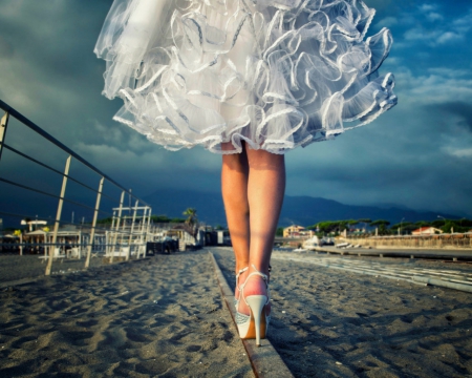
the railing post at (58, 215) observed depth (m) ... 3.61
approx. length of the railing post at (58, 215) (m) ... 1.00
